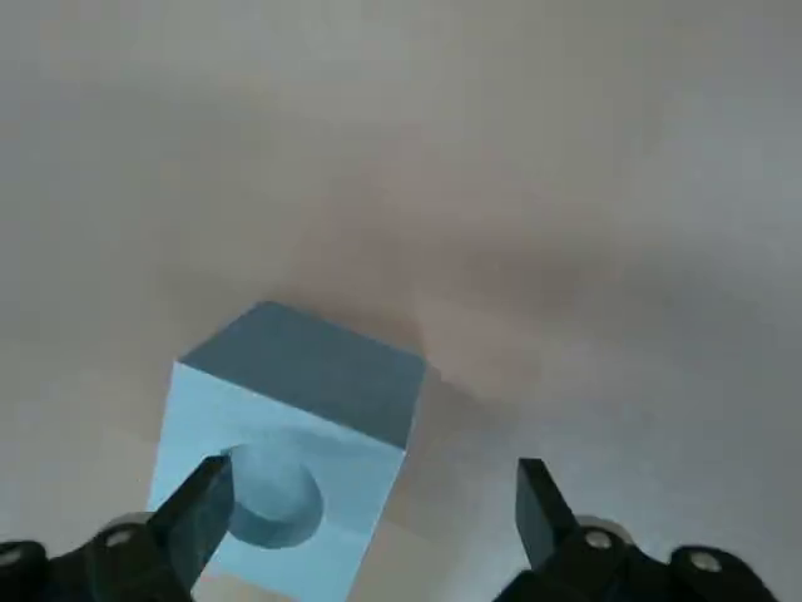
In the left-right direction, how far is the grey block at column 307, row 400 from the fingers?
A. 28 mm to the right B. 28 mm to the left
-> B
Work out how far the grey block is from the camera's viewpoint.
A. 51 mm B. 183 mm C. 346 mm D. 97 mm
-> B
